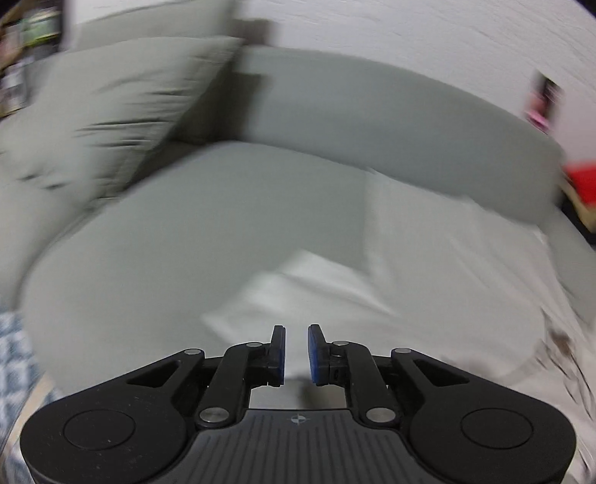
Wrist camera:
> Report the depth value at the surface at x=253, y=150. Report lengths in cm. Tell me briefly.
Depth: 56.9 cm.
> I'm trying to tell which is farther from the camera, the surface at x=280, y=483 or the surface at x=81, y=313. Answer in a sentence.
The surface at x=81, y=313 is the more distant one.
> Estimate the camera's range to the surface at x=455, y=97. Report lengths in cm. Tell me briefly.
Maybe 47.7 cm.
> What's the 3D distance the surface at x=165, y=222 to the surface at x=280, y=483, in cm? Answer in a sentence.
The distance is about 37.1 cm.
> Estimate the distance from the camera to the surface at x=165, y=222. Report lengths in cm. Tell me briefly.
Estimated at 35.6 cm.
